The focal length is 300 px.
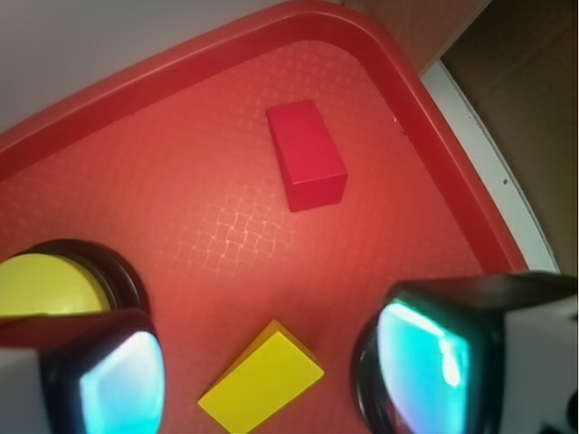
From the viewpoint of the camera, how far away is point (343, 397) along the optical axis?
15.9cm

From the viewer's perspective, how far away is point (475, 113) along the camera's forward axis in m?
0.189

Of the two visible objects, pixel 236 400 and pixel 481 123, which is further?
pixel 481 123

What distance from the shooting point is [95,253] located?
0.147 meters

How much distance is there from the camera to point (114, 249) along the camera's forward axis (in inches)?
6.33

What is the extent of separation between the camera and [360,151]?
17.8 centimetres

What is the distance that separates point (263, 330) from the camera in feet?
0.528

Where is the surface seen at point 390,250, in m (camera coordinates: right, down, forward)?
(0.067, 0.017, 0.172)

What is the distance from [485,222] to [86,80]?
23.8cm

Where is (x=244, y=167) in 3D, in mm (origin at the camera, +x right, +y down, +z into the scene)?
(-17, -31, 172)

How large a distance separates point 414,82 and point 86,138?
0.637ft

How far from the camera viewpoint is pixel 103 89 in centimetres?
16.0

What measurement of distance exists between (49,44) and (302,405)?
22.7 cm

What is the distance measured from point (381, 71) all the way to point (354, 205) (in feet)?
0.274

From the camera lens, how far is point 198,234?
165 mm

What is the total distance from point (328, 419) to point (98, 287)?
13.6cm

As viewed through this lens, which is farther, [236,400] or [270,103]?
[270,103]

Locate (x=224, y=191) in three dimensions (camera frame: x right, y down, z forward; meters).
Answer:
(-0.028, -0.017, 0.170)

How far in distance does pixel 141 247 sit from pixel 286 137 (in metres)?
0.099

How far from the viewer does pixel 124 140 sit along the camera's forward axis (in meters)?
0.170
